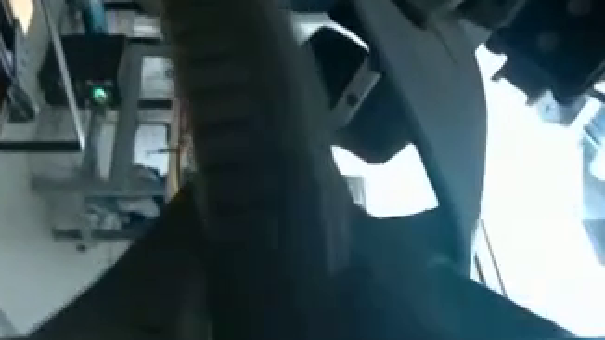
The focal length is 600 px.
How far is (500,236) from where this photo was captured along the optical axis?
11.292ft

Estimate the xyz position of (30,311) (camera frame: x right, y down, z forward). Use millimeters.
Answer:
(-1599, 832, 3457)

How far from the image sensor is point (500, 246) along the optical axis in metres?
3.43

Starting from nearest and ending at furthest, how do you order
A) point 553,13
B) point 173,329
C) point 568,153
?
point 173,329
point 553,13
point 568,153

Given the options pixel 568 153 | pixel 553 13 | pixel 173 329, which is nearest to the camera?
pixel 173 329

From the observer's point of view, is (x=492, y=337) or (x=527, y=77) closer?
(x=492, y=337)

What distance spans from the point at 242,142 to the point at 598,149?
3.32 meters

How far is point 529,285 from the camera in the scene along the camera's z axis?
3254 mm

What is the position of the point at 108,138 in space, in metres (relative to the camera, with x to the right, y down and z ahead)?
(-1.315, -0.211, 3.957)

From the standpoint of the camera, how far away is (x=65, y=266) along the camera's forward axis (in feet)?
13.77

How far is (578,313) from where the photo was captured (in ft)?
10.04

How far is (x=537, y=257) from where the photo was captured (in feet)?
10.71

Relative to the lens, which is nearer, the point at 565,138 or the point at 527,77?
the point at 527,77

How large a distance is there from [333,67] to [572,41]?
10.3 cm

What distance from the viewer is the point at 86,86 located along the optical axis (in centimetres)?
362.1

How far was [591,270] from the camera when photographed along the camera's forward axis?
9.988 feet

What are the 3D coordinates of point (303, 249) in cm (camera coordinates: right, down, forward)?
(0.0, 1.0, 7.8)

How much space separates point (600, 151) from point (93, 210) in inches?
113.43

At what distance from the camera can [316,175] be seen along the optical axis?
0.08m

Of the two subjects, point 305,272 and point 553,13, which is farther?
point 553,13

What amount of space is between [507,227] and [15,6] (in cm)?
311.1

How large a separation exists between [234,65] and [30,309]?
382.4cm
